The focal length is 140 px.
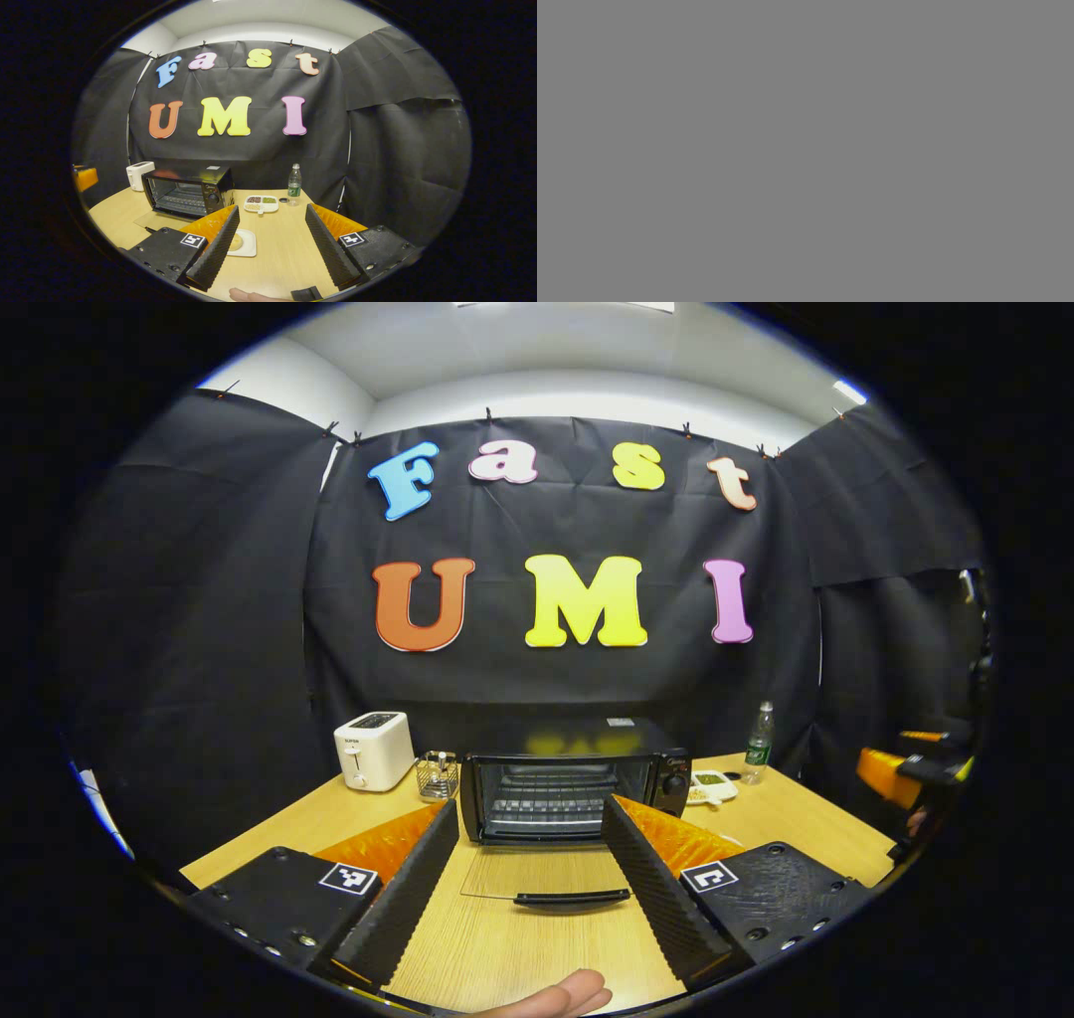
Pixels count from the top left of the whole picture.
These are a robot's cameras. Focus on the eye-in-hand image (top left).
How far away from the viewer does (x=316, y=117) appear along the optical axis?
888 millimetres

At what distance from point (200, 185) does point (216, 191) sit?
5.5cm

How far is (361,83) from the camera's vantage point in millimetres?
670

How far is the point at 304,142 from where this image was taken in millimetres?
885

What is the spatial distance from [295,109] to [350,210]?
919mm

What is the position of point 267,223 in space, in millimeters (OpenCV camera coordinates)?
(-8, 320, 479)

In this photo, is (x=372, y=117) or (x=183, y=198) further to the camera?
(x=372, y=117)

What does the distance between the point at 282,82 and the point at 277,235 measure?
1.002 meters

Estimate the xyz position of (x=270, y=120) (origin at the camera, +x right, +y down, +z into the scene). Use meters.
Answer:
(0.006, -0.245, 0.850)

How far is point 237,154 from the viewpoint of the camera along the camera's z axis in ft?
2.775

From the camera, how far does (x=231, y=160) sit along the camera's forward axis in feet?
2.759

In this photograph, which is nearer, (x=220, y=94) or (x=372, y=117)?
(x=372, y=117)

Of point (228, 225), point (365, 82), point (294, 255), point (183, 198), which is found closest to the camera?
point (228, 225)

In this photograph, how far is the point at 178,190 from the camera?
22.83 inches

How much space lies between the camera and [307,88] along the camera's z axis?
0.845 meters

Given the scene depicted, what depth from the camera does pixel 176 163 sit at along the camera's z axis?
2.561ft

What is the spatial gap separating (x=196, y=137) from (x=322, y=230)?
35.86 inches
